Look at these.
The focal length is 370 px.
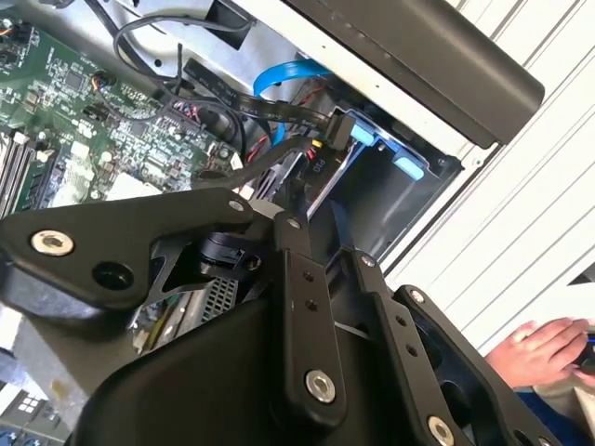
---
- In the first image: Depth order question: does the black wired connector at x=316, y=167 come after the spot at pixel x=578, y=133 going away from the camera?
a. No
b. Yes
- a
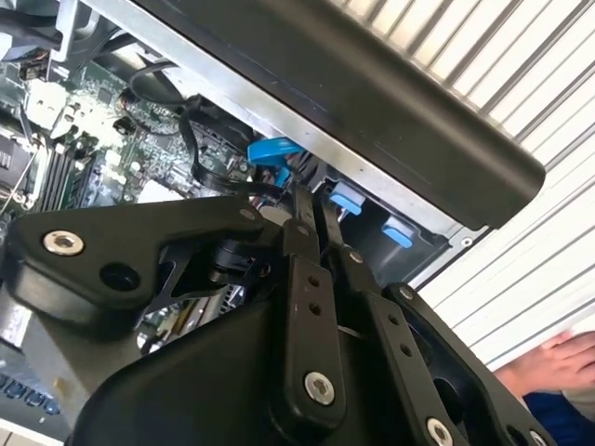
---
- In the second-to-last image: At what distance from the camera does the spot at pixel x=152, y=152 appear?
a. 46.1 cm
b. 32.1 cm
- b
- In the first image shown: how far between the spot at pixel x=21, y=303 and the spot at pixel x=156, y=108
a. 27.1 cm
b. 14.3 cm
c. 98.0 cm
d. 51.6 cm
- a
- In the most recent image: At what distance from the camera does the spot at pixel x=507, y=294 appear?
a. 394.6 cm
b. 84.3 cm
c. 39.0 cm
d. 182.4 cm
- c
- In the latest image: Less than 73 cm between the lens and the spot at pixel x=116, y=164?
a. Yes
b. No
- a
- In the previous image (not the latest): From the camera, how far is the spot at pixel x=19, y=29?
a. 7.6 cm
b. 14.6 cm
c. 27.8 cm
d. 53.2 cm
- c
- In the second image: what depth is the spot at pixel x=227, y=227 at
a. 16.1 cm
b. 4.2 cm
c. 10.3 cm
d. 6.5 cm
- c
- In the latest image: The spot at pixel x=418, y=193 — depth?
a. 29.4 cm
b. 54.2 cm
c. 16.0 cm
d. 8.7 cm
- c
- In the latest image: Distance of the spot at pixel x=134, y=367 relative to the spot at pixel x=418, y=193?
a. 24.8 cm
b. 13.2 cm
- b
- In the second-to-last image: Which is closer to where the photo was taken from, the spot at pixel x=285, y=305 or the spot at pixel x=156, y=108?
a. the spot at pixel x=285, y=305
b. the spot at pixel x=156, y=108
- a
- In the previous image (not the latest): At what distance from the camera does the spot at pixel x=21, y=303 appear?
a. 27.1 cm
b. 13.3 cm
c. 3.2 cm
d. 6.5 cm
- d
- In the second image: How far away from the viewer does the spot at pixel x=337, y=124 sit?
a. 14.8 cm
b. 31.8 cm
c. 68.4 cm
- a
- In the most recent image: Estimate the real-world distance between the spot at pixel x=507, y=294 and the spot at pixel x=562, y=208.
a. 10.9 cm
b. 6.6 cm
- a
